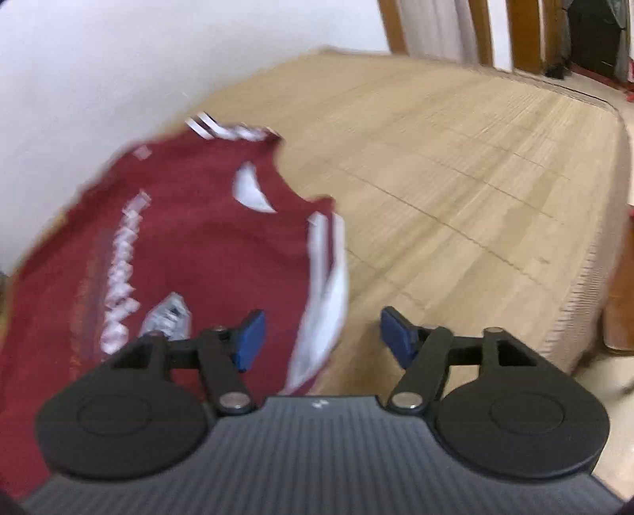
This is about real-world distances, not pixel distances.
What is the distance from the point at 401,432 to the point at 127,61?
0.830 m

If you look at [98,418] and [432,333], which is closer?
[98,418]

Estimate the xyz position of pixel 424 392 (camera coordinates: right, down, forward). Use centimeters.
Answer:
(2.4, 2.8, 6.3)

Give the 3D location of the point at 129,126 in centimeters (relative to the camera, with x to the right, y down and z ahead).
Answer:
(-48.1, -36.6, 54.7)

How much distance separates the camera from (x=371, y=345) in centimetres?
16.0

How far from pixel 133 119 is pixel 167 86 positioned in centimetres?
11.8

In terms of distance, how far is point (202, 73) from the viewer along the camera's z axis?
58.0 centimetres

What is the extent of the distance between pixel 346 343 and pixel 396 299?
0.041 m

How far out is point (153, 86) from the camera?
0.527 meters

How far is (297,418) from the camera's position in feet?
0.183

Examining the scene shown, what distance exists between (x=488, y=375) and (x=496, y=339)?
0.030 m

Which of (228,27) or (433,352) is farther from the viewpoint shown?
(228,27)

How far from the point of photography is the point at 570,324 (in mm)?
125

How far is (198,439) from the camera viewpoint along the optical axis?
47mm

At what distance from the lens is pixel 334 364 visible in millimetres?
158

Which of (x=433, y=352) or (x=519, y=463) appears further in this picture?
(x=433, y=352)

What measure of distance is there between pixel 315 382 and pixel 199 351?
84mm

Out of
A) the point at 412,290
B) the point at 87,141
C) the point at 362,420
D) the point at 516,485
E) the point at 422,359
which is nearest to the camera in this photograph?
the point at 516,485

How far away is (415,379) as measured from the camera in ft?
0.229

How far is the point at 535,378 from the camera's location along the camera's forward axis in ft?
0.195

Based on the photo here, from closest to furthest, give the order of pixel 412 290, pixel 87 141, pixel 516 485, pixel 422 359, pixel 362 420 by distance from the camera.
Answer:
pixel 516 485 → pixel 362 420 → pixel 422 359 → pixel 412 290 → pixel 87 141

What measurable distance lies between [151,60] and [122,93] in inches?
4.28

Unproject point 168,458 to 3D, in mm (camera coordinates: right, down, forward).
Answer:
(-29, 34, 41)
